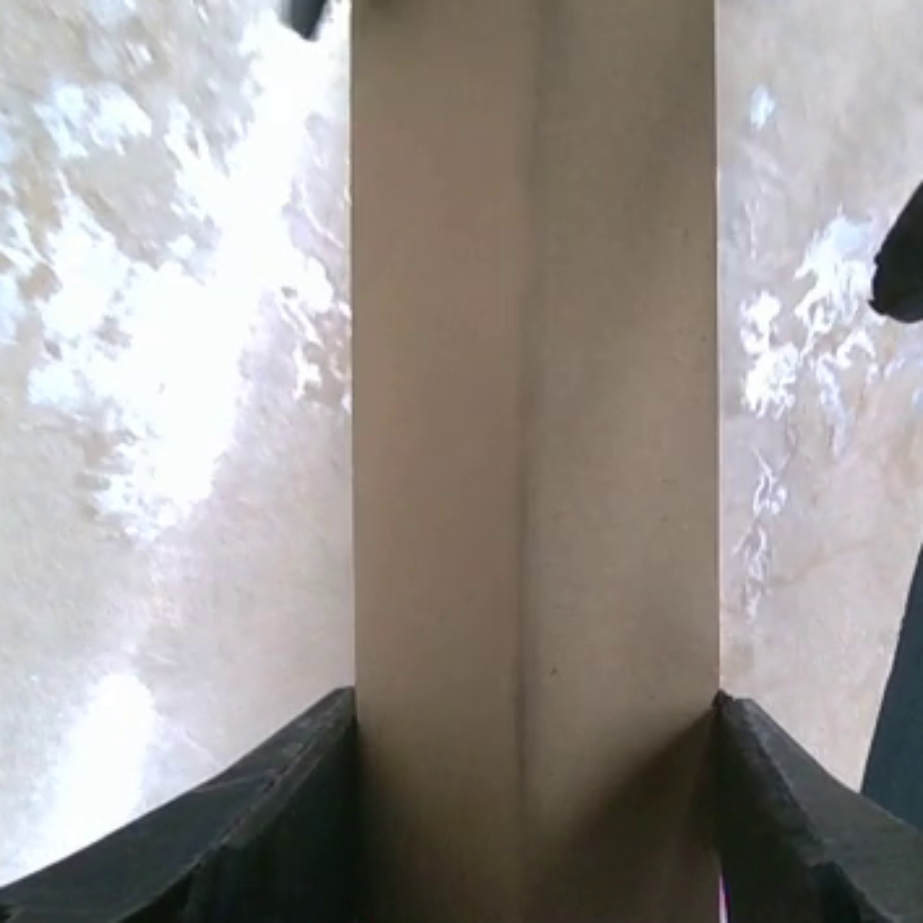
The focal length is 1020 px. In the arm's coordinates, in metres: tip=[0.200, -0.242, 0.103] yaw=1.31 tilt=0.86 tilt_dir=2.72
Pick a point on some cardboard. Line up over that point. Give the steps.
Cardboard: at (535, 116)
Spot straight below the gripper: (544, 716)
Gap right in the picture ≈ -0.005 m
Gap up in the picture ≈ 0.077 m
Picture right, in the arm's axes = (cos(yaw), sin(yaw)) = (cos(1.31), sin(1.31)) = (0.258, 0.966)
Picture up, in the arm's axes = (-sin(yaw), cos(yaw)) = (-0.966, 0.258)
Move = gap right × picture right + gap up × picture up = -0.005 × (0.258, 0.966) + 0.077 × (-0.966, 0.258) = (-0.076, 0.015) m
Goal = tip + move = (0.200, -0.242) + (-0.076, 0.015) = (0.124, -0.227) m
Distance to move = √((-0.076)² + 0.015²) = 0.077 m
Lined up to begin with (within 0.02 m)? 0.077 ≥ 0.02, so no
